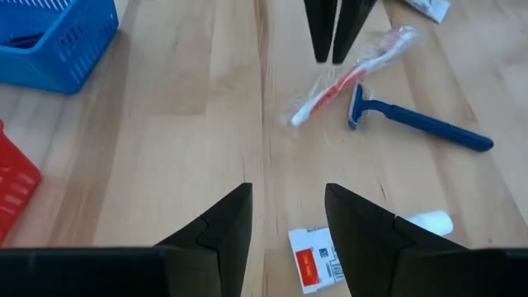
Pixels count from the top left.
How far must the jaws travel forward to reach the level of the blue-handled razor at column 475, row 141? Tell me briefly.
=> About 10.2 cm along the axis.
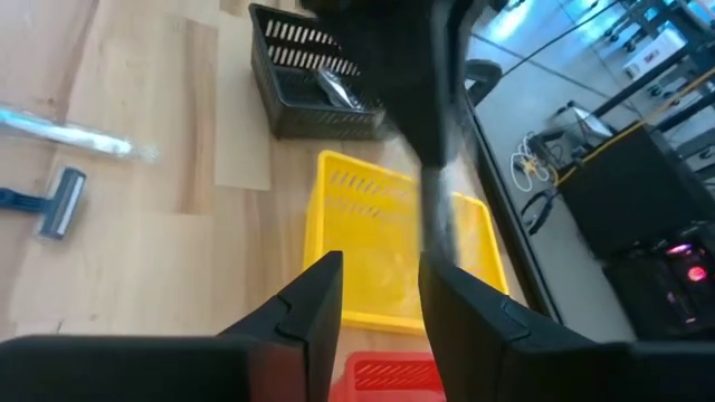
How far must the jaws travel forward to reach the level of the blue razor at column 56, row 207? Tell me briefly.
=> About 8.5 cm along the axis.
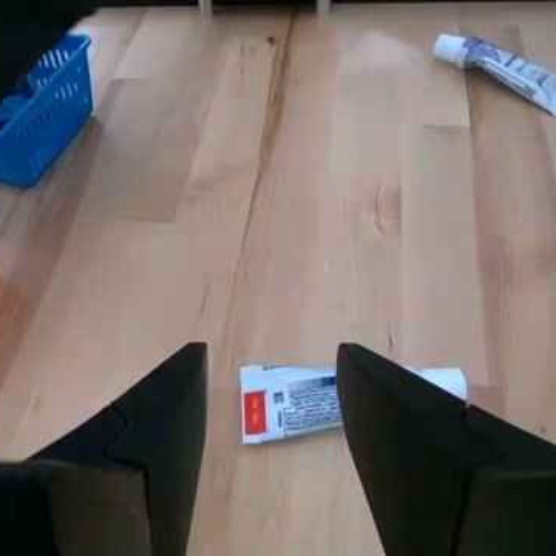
How far must the jaws travel forward to reach the level of the white toothpaste tube at column 545, row 87? Tell me briefly.
=> About 27.3 cm along the axis.
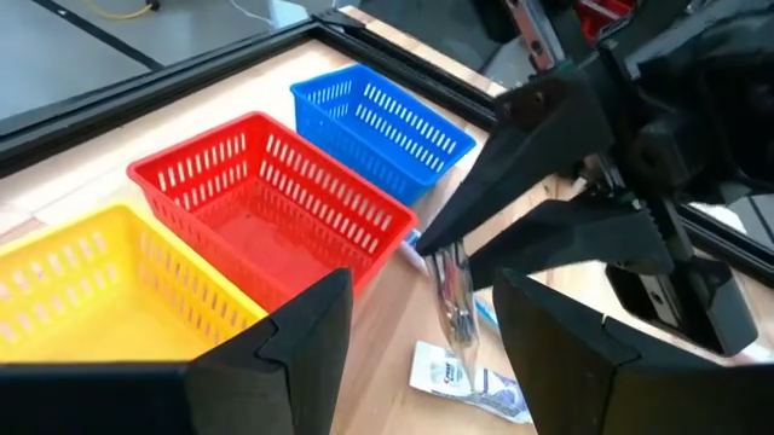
How far must the jaws travel forward to reach the level of the yellow basket at column 114, row 296? Tell me briefly.
=> About 9.9 cm along the axis.
